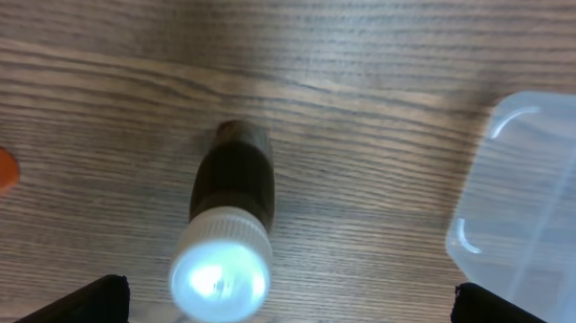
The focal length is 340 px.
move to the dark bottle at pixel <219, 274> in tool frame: Left 1.8 centimeters, up 0.6 centimeters and forward 0.1 centimeters.
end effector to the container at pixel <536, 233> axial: 11.8 centimeters.
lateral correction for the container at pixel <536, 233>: Right.
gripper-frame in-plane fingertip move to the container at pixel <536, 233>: Right 16.8 centimeters and down 6.4 centimeters.
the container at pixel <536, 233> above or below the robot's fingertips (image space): Above.
